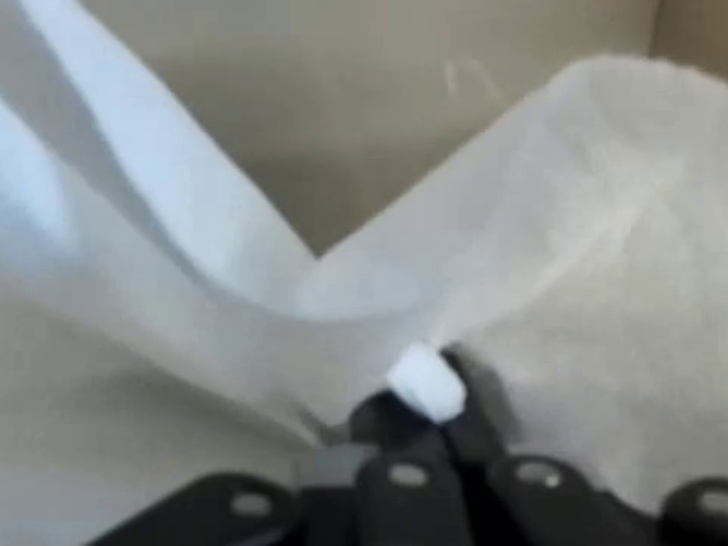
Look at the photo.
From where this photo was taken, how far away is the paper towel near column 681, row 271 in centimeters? Around 15.8cm.
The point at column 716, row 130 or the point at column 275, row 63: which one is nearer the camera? It's the point at column 716, row 130.
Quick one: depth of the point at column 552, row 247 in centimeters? 15.7cm from the camera.
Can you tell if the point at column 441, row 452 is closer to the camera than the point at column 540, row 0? Yes.
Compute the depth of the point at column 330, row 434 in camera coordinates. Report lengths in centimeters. It's 15.8cm away.
